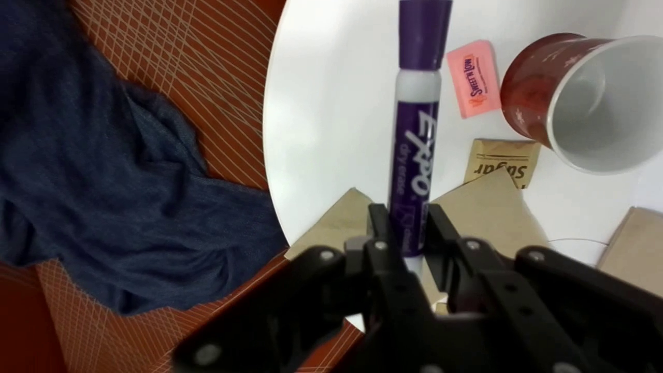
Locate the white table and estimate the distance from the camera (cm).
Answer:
[326, 114], 34.4 cm

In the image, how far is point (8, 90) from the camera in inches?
19.55

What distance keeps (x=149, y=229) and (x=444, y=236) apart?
60.5 cm

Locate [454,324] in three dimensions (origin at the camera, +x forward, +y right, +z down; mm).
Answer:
(93, 29, 33)

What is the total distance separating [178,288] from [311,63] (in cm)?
51.9

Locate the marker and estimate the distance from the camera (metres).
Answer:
[418, 140], 0.140 metres

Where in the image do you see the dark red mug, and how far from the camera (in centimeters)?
(535, 87), 28.0 centimeters

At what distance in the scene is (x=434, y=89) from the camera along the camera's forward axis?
0.13 meters

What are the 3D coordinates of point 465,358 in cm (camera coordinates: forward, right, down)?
(8.2, 2.8, 3.7)

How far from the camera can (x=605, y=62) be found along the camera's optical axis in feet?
0.99

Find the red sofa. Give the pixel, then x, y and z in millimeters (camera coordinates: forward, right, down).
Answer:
(218, 103), at (605, -185, -134)

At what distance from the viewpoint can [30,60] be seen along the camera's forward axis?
50.4 cm

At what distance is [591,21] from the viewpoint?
309 millimetres

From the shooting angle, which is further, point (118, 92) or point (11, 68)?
point (118, 92)

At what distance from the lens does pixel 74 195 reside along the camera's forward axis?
23.11 inches

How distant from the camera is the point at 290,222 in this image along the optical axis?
1.266 feet

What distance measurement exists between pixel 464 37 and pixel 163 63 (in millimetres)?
456

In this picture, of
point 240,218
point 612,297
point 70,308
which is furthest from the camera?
point 70,308

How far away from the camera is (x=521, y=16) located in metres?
0.31

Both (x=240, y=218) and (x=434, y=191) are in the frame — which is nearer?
(x=434, y=191)

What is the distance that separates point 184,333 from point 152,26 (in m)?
0.56
